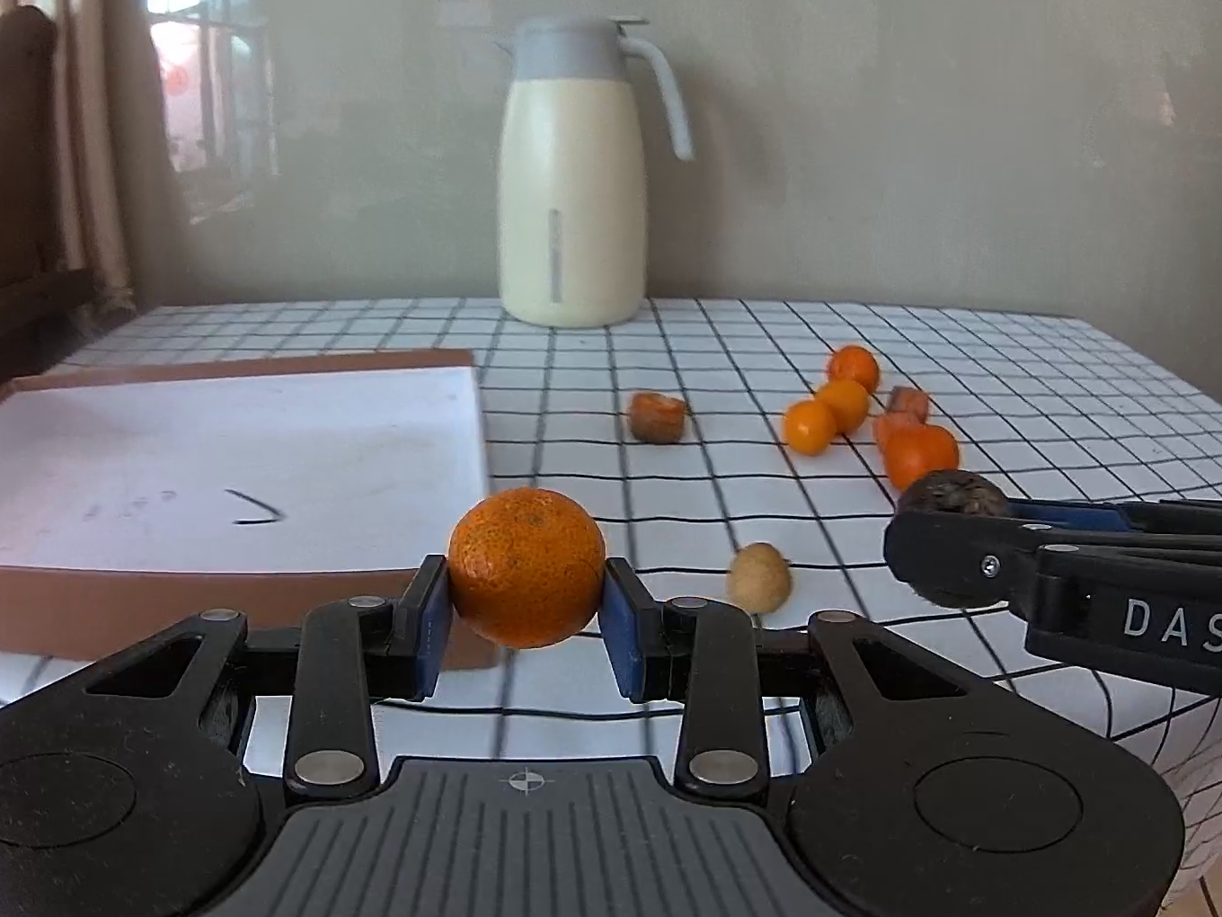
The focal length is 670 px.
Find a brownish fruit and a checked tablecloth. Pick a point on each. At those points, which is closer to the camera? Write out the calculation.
Brownish fruit: pixel (656, 416), depth: about 37.9 cm
Checked tablecloth: pixel (708, 349), depth: about 53.3 cm
Comparison: 37.9 < 53.3
Answer: brownish fruit
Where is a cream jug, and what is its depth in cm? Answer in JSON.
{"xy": [573, 178], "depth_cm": 53.1}
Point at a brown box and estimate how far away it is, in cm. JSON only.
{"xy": [169, 493], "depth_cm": 33.1}
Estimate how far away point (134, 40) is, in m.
0.624
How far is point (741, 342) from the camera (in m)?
0.549
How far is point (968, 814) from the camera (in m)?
0.046
